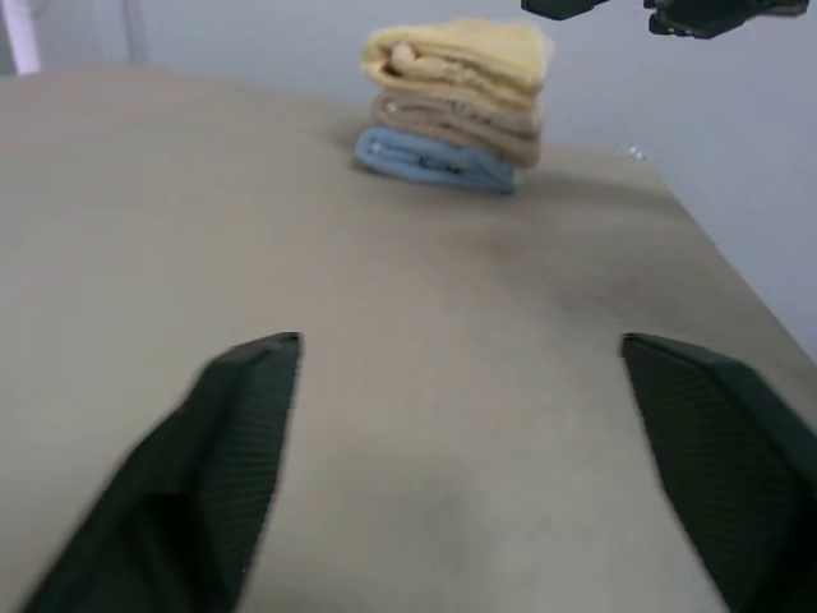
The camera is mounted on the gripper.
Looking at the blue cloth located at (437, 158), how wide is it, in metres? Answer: 0.038 metres.
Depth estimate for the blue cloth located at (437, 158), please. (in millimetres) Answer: 432 millimetres.
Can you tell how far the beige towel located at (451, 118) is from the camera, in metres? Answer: 0.417 metres.
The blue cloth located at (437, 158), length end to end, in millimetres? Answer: 141 millimetres.
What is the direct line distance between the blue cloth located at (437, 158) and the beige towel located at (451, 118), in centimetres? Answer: 3.5 centimetres.
